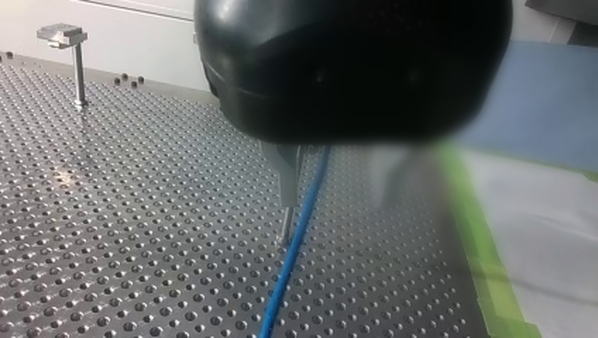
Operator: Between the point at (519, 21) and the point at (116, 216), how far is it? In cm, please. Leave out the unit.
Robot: 126.6
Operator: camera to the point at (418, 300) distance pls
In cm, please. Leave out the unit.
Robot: 39.7
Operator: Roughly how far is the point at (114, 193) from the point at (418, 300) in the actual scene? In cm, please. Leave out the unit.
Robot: 33.0
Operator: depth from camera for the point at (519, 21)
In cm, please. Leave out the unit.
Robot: 125.6
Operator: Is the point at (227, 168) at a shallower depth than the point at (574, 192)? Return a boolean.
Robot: True
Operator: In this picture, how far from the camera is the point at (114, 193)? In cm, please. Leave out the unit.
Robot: 46.2
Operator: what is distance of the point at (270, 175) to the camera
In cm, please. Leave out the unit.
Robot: 55.6
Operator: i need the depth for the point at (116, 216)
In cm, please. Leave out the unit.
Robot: 42.9
